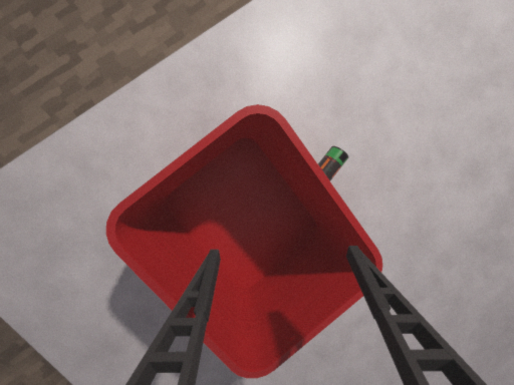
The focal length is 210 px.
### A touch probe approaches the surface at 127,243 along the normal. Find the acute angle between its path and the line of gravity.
About 90 deg.

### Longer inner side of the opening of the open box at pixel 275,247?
About 6.3 in.

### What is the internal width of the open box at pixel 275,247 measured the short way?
About 5.4 in.

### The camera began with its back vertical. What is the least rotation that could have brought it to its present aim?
About 80 deg.

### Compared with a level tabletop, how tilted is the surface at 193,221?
About 0 deg.

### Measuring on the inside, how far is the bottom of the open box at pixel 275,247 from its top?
About 4.7 in.

